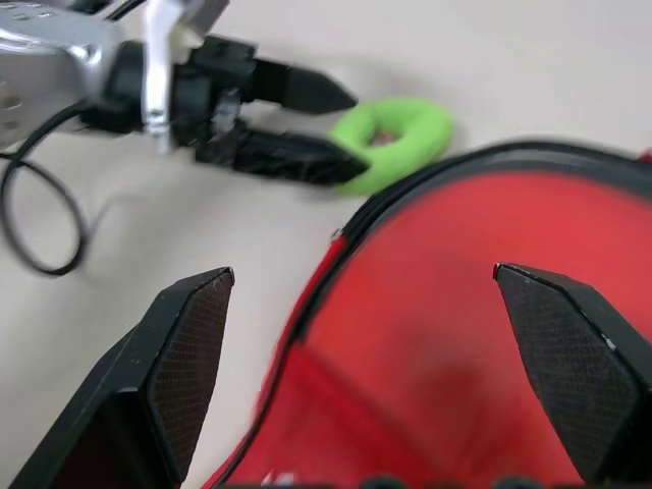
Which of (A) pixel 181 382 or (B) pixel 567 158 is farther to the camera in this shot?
(B) pixel 567 158

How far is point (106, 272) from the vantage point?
24.9 centimetres

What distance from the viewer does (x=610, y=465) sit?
0.209 feet

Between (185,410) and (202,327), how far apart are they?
1.6 cm

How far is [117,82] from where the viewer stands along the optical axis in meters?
0.220

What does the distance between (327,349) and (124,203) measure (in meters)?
0.189

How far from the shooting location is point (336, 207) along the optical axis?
234 mm

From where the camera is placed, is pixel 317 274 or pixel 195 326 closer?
pixel 195 326

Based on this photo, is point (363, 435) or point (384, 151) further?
point (384, 151)

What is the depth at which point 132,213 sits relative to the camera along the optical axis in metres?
0.272

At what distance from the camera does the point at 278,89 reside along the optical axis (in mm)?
280

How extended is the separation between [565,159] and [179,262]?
22.1 cm

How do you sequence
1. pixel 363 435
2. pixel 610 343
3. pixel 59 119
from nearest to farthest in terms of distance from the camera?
1. pixel 610 343
2. pixel 363 435
3. pixel 59 119

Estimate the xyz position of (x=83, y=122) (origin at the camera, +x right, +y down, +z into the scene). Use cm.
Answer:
(-14.0, -7.1, 23.2)

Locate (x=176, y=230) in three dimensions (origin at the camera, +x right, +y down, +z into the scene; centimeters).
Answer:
(-9.3, -0.9, 25.4)

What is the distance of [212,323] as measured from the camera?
3.48 inches

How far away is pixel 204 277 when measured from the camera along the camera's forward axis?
0.091 meters

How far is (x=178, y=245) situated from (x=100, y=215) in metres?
0.075

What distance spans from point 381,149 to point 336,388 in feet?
0.477

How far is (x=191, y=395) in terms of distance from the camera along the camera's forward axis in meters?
0.074

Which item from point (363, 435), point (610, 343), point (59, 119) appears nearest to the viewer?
point (610, 343)

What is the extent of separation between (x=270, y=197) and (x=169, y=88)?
8.3 cm

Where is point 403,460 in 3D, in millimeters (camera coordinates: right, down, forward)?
(30, 80, 146)
